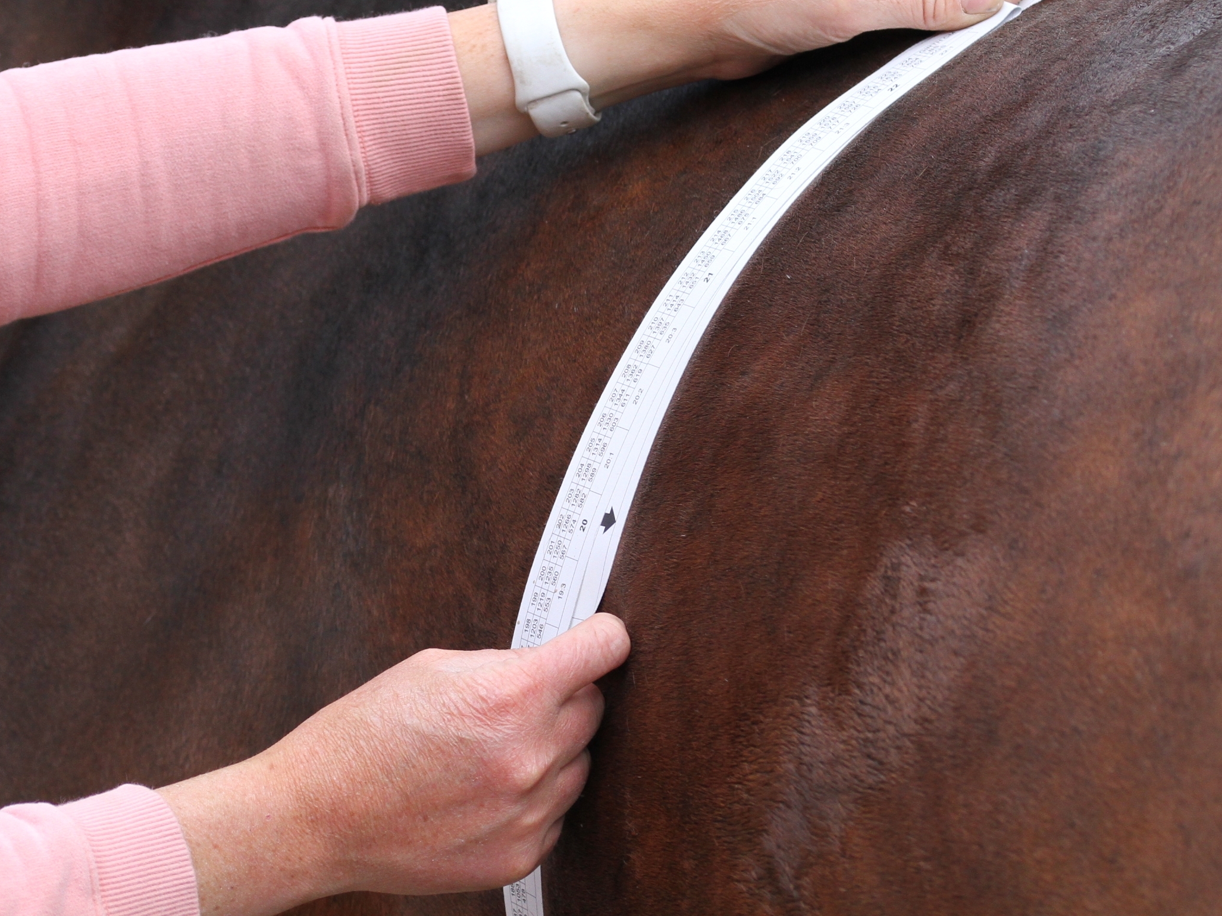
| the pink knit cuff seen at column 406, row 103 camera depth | 98.9 cm |
